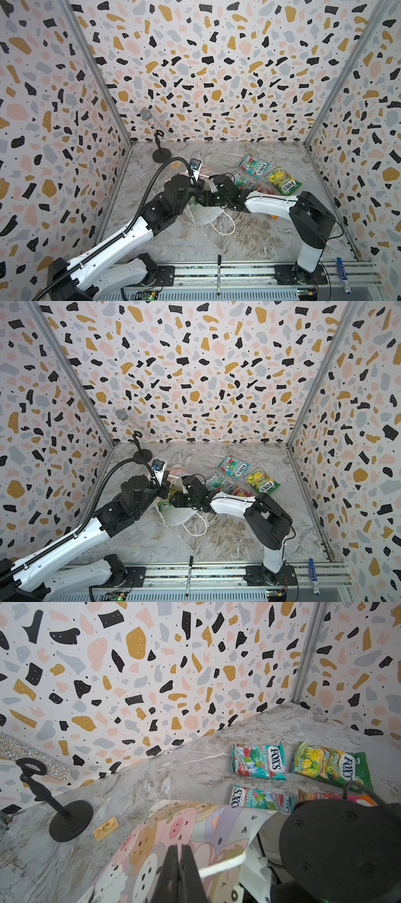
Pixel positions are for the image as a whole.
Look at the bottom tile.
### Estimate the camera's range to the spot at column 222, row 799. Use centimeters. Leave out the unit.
45.4

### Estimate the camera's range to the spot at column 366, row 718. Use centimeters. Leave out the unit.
64.3

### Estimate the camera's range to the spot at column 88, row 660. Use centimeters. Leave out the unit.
40.1

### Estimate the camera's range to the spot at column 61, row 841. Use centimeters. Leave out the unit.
38.6

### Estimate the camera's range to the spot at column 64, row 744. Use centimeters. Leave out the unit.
46.2

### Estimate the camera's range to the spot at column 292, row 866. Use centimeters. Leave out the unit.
10.7

